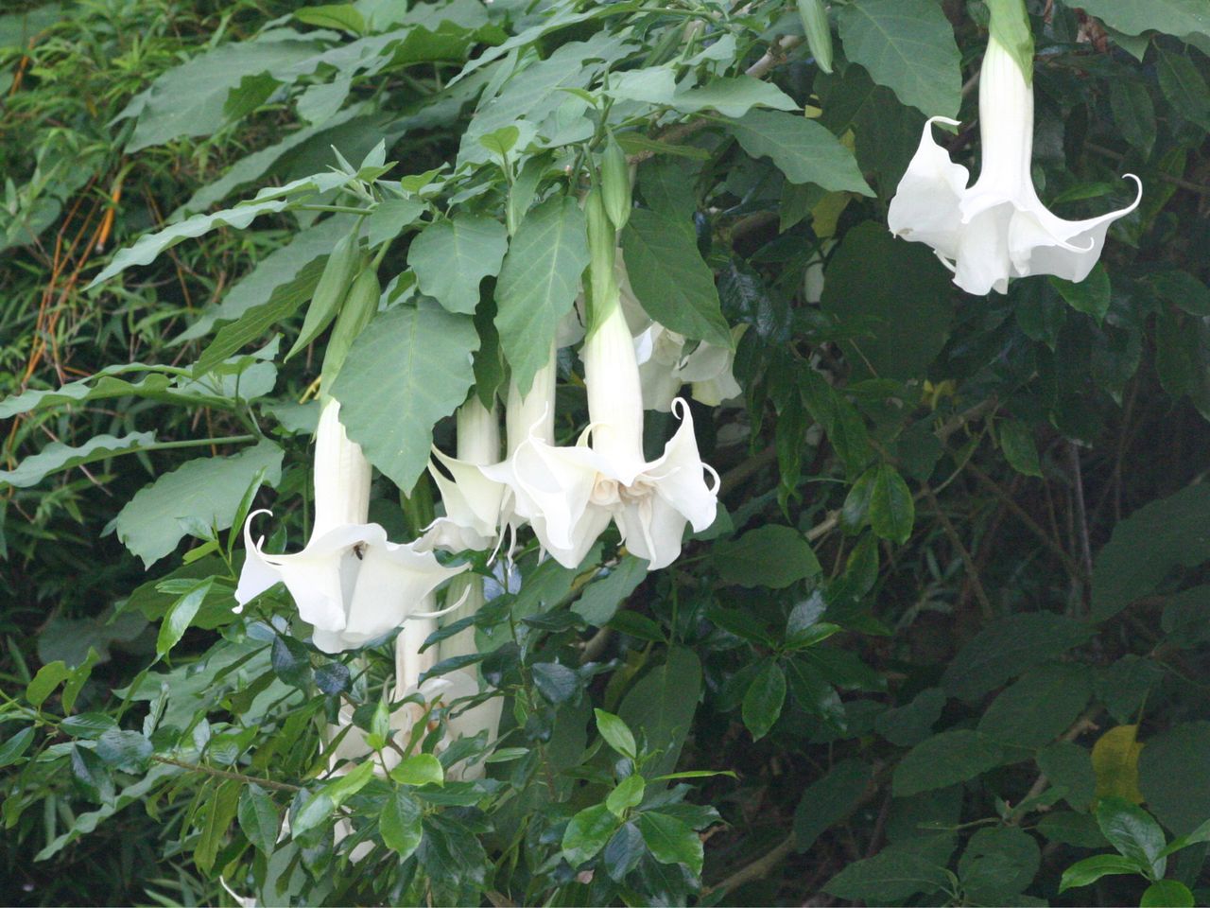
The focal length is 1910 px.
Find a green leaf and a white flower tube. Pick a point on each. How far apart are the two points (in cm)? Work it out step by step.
Green leaf: pixel (219, 219), depth ≈ 133.2 cm
White flower tube: pixel (997, 197), depth ≈ 127.6 cm
Gap in the image plane ≈ 53.1 cm
Depth gap = 133.2 − 127.6 = 5.6 cm
Distance = √(gap in the image plane² + depth gap²) = √(53.1² + 5.6²) = 53.4 cm
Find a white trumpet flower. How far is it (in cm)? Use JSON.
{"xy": [613, 466], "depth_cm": 127.4}
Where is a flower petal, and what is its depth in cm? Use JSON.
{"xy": [930, 197], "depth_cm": 127.5}
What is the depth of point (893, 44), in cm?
139.4
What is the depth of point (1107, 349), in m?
1.92
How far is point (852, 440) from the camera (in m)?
1.84
